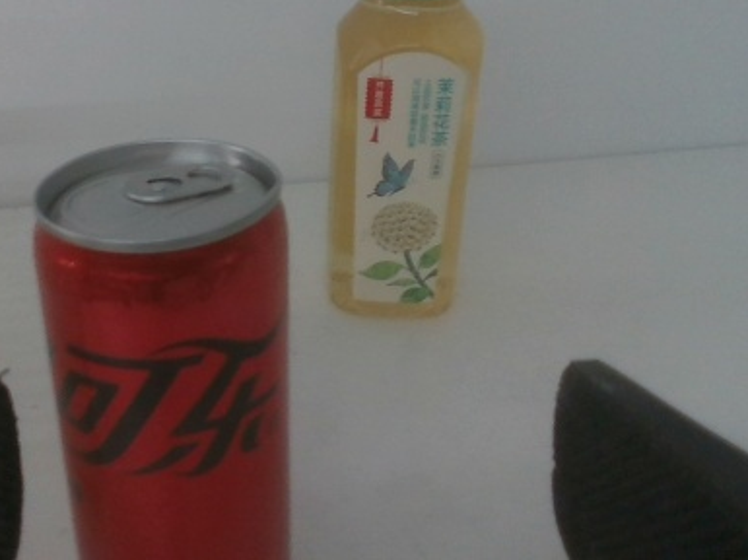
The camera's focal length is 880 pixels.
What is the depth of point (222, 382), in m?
0.183
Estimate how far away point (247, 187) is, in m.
0.187
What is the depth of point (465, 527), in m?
0.298
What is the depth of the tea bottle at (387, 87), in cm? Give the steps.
Actual size ≈ 5.6 cm
Endpoints: (336, 85), (478, 92)
Size in pixels = √((478 − 336)² + (92 − 85)²) = 142 px
Depth = focal length × actual size / size in pixels = 880 × 5.6 / 142 = 34.7 cm
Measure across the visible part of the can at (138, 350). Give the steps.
Actual size ≈ 5.3 cm
Endpoints: (49, 350), (286, 350)
Size in pixels = 286 − 49 = 237 px
